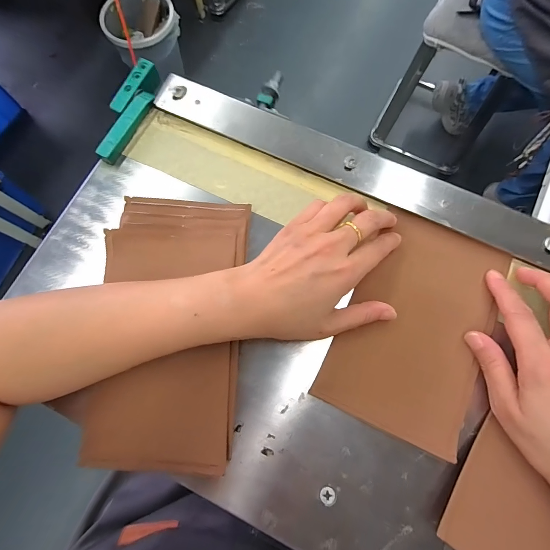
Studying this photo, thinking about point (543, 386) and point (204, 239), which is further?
point (204, 239)

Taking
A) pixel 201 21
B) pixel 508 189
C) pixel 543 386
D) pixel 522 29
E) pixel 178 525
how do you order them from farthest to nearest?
pixel 201 21 → pixel 508 189 → pixel 522 29 → pixel 178 525 → pixel 543 386

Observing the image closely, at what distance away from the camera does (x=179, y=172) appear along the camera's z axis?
309 millimetres

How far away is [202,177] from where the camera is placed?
0.30 metres

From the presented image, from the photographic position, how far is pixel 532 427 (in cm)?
21.3

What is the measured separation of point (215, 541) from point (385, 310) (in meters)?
0.35

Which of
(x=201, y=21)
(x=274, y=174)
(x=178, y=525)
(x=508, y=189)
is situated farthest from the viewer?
(x=201, y=21)

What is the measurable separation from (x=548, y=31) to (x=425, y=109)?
2.170 ft

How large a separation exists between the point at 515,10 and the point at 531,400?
3.108 feet

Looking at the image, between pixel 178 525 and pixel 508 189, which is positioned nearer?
pixel 178 525

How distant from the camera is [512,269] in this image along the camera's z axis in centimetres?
27.8

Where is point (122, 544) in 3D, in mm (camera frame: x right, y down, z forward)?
(-178, 314, 375)

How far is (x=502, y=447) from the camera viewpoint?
0.777 ft

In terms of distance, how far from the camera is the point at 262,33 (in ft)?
5.43

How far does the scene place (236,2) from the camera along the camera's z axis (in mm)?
1584

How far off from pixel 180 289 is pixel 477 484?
252 millimetres

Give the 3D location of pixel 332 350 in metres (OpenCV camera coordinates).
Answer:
(0.047, 0.062, 0.261)

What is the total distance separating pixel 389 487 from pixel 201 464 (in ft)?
0.47

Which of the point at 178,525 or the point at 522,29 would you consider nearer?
the point at 178,525

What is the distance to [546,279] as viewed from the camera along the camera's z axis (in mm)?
246

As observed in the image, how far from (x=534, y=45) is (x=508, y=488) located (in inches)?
39.18

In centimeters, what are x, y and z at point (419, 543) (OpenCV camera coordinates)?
(10.4, 19.3, 23.1)

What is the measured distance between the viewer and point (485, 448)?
238mm
